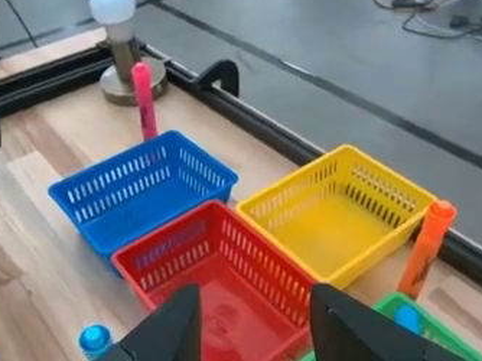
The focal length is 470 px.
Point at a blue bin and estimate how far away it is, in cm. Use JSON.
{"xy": [140, 188], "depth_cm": 51.5}
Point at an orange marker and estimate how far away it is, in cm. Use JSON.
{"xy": [442, 211], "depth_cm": 32.3}
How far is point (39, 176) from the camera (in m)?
0.56
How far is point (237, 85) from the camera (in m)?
0.69
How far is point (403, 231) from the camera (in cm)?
39.9
